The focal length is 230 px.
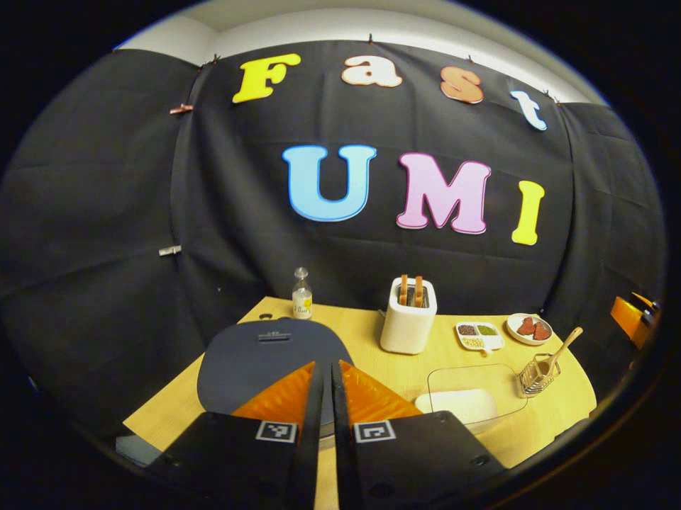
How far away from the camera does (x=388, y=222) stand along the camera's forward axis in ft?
2.56

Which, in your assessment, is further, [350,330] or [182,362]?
[182,362]

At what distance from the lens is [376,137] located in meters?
0.71

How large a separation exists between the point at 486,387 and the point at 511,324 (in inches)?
13.32

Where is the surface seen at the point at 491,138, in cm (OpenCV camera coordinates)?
(57.9, -50.2, 60.4)

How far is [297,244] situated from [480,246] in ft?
2.25

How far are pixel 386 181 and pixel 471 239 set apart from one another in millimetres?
386

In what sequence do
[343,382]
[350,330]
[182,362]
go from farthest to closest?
[182,362] → [350,330] → [343,382]

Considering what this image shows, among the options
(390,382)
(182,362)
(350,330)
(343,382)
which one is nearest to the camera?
(343,382)

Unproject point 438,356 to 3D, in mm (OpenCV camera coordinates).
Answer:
(278, 318, 530)

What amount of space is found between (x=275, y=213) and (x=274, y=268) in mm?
243

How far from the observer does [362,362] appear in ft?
1.72

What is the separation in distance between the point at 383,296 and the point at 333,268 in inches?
9.07

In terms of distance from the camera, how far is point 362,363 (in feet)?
1.70

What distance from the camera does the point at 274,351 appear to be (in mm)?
299

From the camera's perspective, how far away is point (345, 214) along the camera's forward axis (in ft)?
2.60

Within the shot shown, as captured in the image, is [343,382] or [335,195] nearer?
[343,382]

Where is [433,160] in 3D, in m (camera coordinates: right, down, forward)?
(0.333, -0.382, 0.696)

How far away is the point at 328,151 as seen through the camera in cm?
74.2

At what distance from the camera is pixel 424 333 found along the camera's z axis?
0.52m

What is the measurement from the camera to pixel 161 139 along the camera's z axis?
1.978 ft

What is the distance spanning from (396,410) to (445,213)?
78.4 centimetres

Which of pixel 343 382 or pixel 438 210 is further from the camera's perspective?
pixel 438 210
